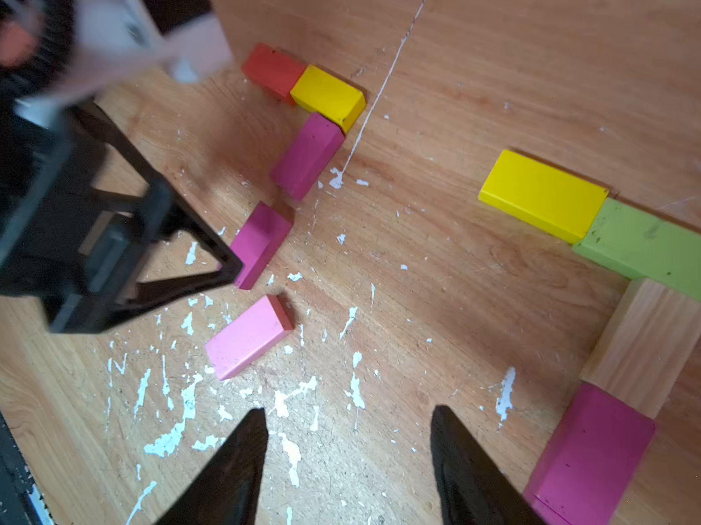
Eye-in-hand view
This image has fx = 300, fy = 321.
What's the sideways correction so the jaws line up with the skewed light pink block?
(a) right by 74 mm
(b) left by 74 mm
Answer:
(b)
find the forward offset of the skewed light pink block from the fingertips along the approach axis
(a) 105 mm
(b) 214 mm
Answer:
(a)
